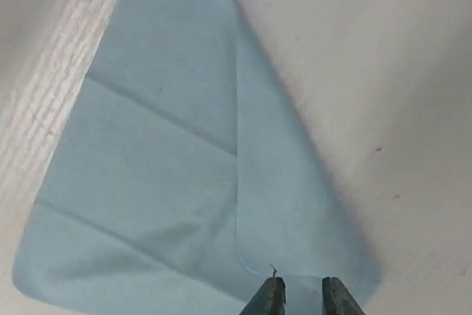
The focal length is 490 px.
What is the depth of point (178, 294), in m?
0.200
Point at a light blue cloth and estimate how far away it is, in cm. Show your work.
Pixel: (188, 185)
Opposite edges: (71, 114), (355, 228)
Size in the image = √((355 − 71)² + (228 − 114)²) = 306 px
Physical size ≈ 11.3 cm
Depth = focal length × physical size / size in the image = 490 × 11.3 / 306 = 18.1 cm
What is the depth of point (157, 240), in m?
0.192
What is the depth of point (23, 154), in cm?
17.7
